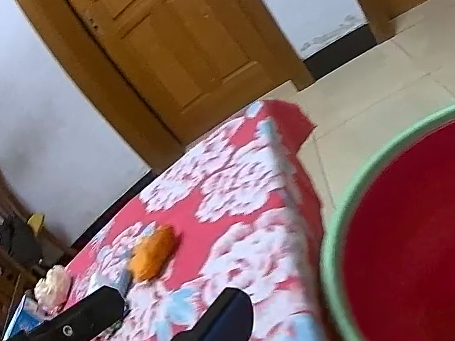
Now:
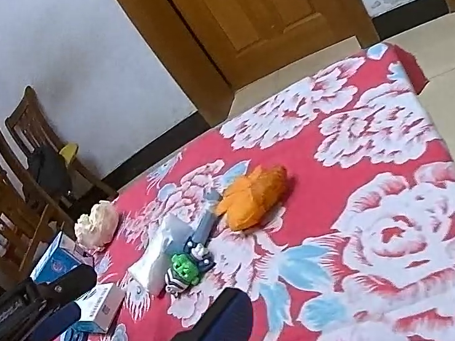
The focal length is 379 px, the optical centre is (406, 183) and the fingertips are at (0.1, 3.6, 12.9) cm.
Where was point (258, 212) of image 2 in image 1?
[154, 265]
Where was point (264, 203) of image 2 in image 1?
[156, 257]
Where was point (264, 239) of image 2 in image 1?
[160, 287]
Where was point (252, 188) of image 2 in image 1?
[146, 246]
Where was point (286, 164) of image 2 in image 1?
[177, 222]
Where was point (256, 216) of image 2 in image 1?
[153, 268]
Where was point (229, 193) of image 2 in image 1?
[137, 251]
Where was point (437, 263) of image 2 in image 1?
[258, 296]
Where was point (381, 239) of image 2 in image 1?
[227, 279]
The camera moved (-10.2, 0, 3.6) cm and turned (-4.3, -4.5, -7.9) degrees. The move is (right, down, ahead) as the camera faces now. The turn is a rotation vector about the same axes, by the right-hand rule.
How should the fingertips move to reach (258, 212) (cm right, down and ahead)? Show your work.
Same point in image 1: (154, 265)
Lens distortion: too large to triangulate
Depth ≈ 26.4 cm
Right of the camera ≈ -10.9 cm
Down from the camera ≈ 2.2 cm
From the fingertips = (right, down, depth) − fingertips = (-10.9, 2.2, 26.4) − (0.1, 3.6, 12.9) = (-11.0, -1.4, 13.5) cm
Between the fingers? no
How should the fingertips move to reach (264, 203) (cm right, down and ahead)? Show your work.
Same point in image 1: (156, 257)
Lens distortion: too large to triangulate
Depth ≈ 26.6 cm
Right of the camera ≈ -10.5 cm
Down from the camera ≈ 1.5 cm
From the fingertips = (right, down, depth) − fingertips = (-10.5, 1.5, 26.6) − (0.1, 3.6, 12.9) = (-10.6, -2.1, 13.7) cm
Between the fingers? no
